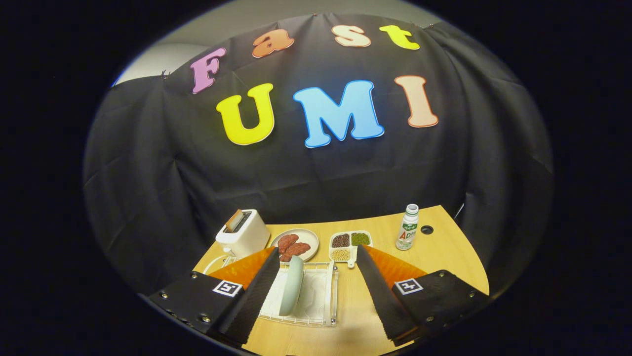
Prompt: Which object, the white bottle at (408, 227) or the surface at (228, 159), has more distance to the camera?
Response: the surface at (228, 159)

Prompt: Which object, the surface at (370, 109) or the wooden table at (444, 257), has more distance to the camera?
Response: the surface at (370, 109)

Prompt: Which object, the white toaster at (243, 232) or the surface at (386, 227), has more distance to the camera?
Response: the surface at (386, 227)

